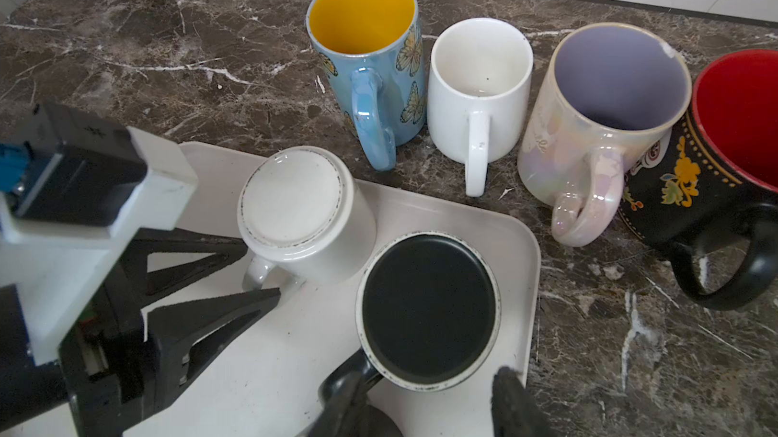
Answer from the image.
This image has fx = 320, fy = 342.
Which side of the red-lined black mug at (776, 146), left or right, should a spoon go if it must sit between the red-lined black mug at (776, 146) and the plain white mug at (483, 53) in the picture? left
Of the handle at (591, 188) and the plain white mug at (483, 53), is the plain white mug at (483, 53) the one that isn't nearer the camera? yes
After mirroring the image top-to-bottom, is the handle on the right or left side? right
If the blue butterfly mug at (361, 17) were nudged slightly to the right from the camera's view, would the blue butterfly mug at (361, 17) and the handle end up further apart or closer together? closer together
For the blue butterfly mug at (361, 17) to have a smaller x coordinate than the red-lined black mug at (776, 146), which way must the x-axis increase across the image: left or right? right
